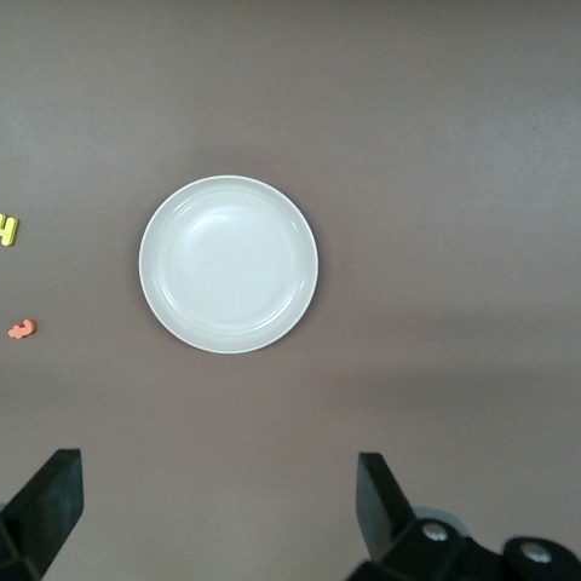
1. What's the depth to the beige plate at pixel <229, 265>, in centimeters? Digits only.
53.9
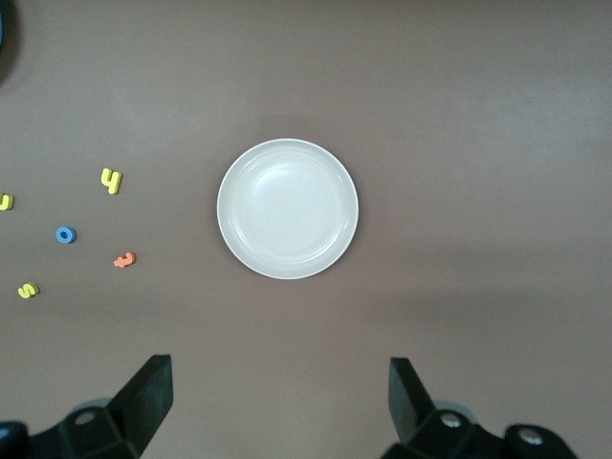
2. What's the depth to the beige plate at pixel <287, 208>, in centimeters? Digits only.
53.9
